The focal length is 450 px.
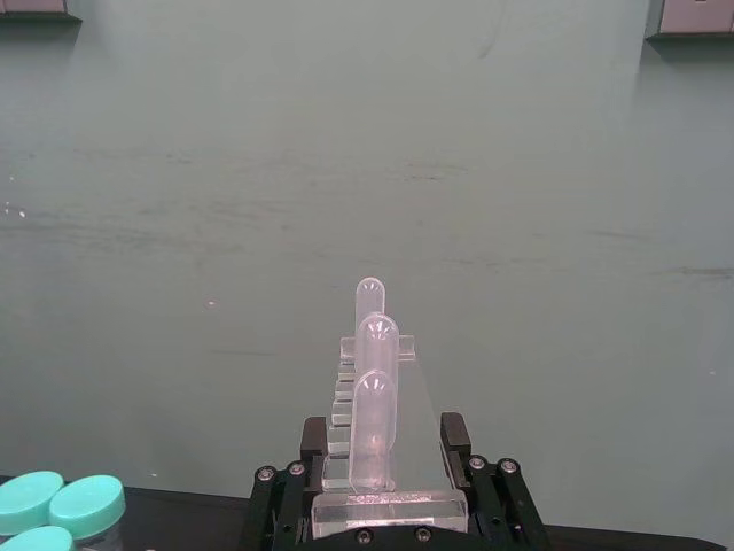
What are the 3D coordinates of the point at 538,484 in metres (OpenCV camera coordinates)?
(0.313, 0.376, 0.809)

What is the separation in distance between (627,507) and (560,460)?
0.16 metres

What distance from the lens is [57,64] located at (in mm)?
681

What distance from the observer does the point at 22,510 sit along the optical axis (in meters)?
0.23

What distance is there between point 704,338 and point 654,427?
6.79 inches

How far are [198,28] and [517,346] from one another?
68.3 cm

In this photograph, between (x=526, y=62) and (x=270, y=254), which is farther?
(x=270, y=254)

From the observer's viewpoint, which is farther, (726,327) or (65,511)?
(726,327)

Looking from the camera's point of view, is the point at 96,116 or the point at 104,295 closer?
the point at 96,116

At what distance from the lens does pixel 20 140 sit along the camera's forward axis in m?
0.72

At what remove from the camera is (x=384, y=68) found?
63.7 centimetres

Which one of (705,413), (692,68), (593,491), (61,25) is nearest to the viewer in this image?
(692,68)

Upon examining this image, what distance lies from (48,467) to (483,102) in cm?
103.4

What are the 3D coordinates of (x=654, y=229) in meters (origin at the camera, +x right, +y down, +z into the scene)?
(0.424, -0.070, 0.657)

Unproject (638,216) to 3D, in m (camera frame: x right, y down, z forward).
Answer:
(0.399, -0.088, 0.655)

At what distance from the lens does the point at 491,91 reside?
0.63 metres

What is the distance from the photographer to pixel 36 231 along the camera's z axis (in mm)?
751

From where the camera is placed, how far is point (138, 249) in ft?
2.44

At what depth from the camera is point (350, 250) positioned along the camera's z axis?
71.2cm

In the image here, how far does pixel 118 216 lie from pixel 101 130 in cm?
13.5

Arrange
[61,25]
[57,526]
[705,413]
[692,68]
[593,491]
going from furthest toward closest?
[593,491] → [705,413] → [61,25] → [692,68] → [57,526]

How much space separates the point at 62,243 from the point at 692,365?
1046 mm

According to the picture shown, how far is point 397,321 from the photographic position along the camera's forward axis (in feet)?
2.42
